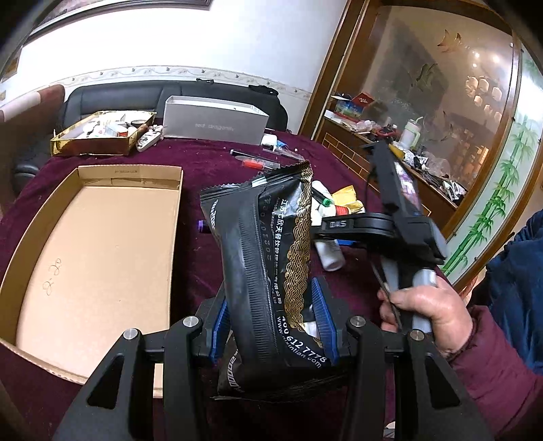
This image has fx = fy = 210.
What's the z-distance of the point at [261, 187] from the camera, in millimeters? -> Maybe 97 millimeters.
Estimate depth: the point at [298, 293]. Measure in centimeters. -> About 9.2 centimeters.
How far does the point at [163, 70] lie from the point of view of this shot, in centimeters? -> Looks like 107.1 centimeters.
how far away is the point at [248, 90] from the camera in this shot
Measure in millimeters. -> Close to 1371 millimeters.
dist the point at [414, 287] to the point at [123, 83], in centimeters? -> It comes to 179.5 centimeters.
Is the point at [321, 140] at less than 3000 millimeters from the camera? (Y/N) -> Y
